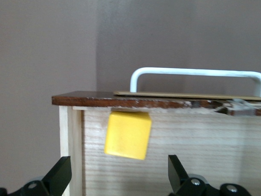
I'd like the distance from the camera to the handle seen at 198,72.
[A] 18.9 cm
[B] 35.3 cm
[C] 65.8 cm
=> A
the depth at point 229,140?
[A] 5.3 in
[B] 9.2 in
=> B
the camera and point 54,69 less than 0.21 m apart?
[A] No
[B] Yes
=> A
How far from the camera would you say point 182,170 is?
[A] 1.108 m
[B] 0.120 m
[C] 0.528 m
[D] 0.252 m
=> B
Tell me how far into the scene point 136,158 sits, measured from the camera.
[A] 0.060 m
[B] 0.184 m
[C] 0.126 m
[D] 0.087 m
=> B
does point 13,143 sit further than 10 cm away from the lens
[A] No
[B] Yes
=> B
